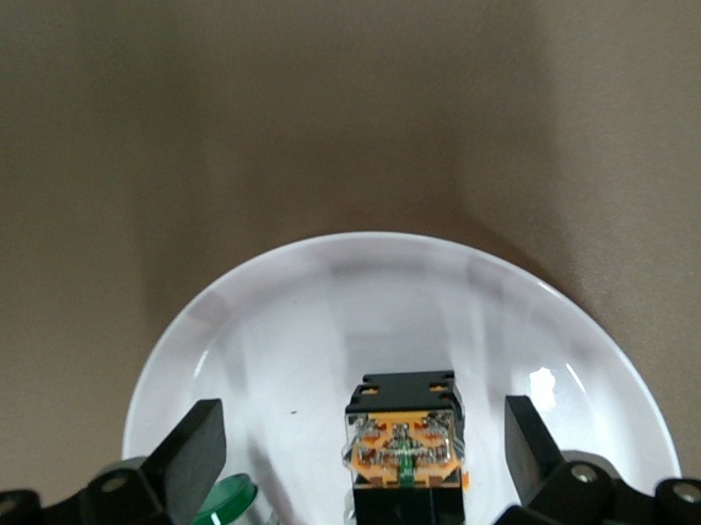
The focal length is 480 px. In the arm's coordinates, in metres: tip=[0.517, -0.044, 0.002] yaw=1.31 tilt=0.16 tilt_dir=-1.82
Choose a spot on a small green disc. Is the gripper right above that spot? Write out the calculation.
Small green disc: at (221, 499)
Spot straight below the gripper: (364, 405)
Error right in the picture ≈ -0.045 m
Error up in the picture ≈ -0.026 m
Picture right, in the arm's axes = (cos(yaw), sin(yaw)) = (cos(1.31), sin(1.31)) = (0.258, 0.966)
Picture up, in the arm's axes = (-sin(yaw), cos(yaw)) = (-0.966, 0.258)
Move = error right × picture right + error up × picture up = -0.045 × (0.258, 0.966) + (-0.026) × (-0.966, 0.258) = (0.014, -0.050) m
New position = tip + move = (0.517, -0.044) + (0.014, -0.050) = (0.531, -0.094) m
Distance to move = √(0.014² + (-0.050)²) = 0.052 m
Lined up (within 0.02 m)? 0.052 ≥ 0.02, so no
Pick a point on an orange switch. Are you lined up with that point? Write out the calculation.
Orange switch: at (405, 444)
Spot straight below the gripper: (364, 405)
Error right in the picture ≈ 0.018 m
Error up in the picture ≈ 0.003 m
Picture right, in the arm's axes = (cos(yaw), sin(yaw)) = (cos(1.31), sin(1.31)) = (0.258, 0.966)
Picture up, in the arm's axes = (-sin(yaw), cos(yaw)) = (-0.966, 0.258)
Move = error right × picture right + error up × picture up = 0.018 × (0.258, 0.966) + 0.003 × (-0.966, 0.258) = (0.002, 0.018) m
New position = tip + move = (0.517, -0.044) + (0.002, 0.018) = (0.519, -0.026) m
Distance to move = √(0.002² + 0.018²) = 0.018 m
Lined up (within 0.02 m)? 0.018 < 0.02, so yes
